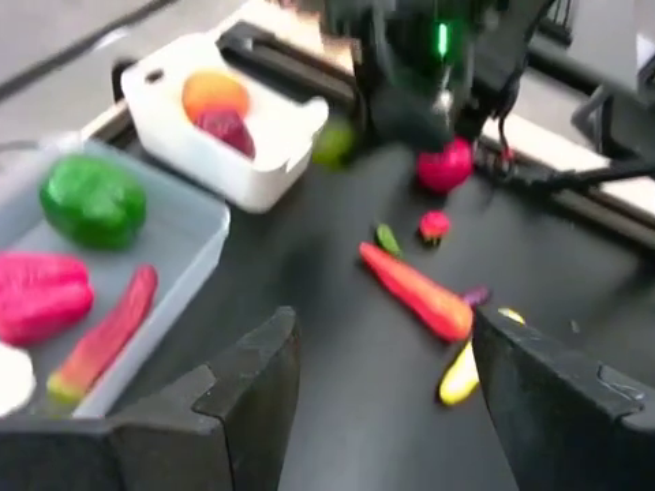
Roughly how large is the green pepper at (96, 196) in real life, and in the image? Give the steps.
True size ≈ 7.8 cm
Endpoints: (72, 240), (114, 165)
Apparent size = √((114 − 72)² + (240 − 165)²) = 86 px
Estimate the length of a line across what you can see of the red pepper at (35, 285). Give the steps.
True size ≈ 7.1 cm
Endpoints: (24, 252), (52, 336)
Apparent size = √((52 − 24)² + (336 − 252)²) = 89 px
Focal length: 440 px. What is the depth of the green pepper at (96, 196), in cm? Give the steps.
Distance = focal length × true size ÷ apparent size = 440 × 7.8 ÷ 86 = 39.9 cm
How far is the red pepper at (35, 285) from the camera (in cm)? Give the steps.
Distance = focal length × true size ÷ apparent size = 440 × 7.1 ÷ 89 = 35.1 cm
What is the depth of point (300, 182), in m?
0.55
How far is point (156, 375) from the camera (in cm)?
38.2
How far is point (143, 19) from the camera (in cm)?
206.3
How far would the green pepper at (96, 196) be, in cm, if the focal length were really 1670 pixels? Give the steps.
Distance = focal length × true size ÷ apparent size = 1670 × 7.8 ÷ 86 = 151.5 cm
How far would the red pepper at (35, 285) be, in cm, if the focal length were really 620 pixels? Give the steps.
Distance = focal length × true size ÷ apparent size = 620 × 7.1 ÷ 89 = 49.5 cm
